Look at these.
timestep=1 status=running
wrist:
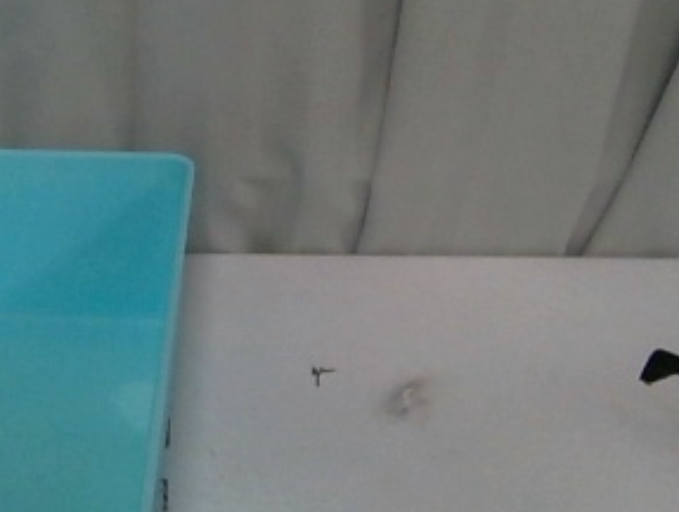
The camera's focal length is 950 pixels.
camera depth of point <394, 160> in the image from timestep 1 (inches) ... 21
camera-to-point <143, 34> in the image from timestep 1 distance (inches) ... 19
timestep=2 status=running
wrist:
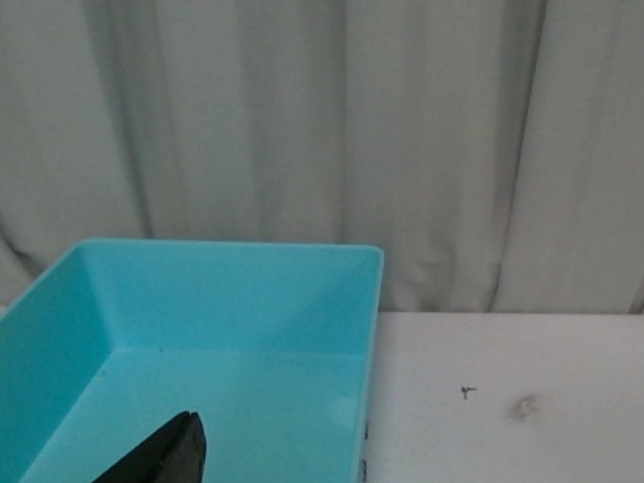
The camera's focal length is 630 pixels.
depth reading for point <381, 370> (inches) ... 20
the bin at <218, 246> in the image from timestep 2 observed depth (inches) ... 19
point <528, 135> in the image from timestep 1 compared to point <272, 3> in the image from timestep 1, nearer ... point <272, 3> in the image from timestep 1
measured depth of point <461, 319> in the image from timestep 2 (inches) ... 22
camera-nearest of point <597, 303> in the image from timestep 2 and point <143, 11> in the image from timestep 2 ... point <143, 11> in the image from timestep 2
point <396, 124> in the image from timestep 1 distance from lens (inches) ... 21
